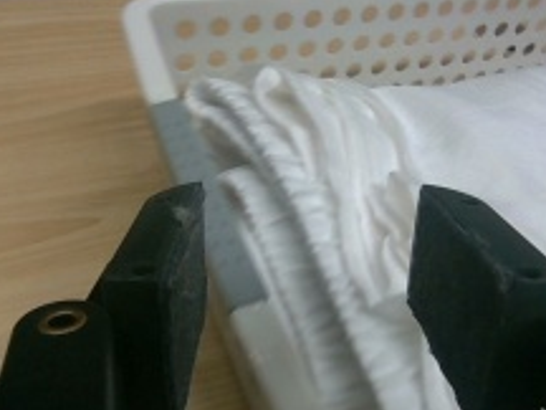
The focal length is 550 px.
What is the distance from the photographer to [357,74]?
289mm

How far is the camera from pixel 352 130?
0.20m

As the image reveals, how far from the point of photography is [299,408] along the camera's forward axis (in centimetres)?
11.9

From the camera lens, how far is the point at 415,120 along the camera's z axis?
21.2cm

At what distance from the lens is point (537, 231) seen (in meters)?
0.19

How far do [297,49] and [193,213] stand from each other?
0.19 metres

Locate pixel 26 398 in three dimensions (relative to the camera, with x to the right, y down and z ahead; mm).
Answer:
(-26, 20, 56)

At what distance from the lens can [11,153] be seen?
0.27 m

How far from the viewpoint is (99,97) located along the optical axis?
302 mm

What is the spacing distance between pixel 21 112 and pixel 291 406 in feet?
0.76

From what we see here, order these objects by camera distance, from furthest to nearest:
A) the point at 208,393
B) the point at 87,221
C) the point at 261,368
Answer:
1. the point at 87,221
2. the point at 208,393
3. the point at 261,368

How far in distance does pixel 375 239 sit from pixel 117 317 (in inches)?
4.66

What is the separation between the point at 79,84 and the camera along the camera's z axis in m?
0.30

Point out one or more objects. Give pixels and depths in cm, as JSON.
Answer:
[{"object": "folded white cloth", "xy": [537, 163], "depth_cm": 21.1}]

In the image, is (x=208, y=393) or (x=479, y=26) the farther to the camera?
(x=479, y=26)

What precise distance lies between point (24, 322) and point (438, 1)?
10.40 inches

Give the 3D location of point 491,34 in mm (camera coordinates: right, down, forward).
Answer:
(121, -95, 308)

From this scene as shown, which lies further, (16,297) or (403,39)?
(403,39)
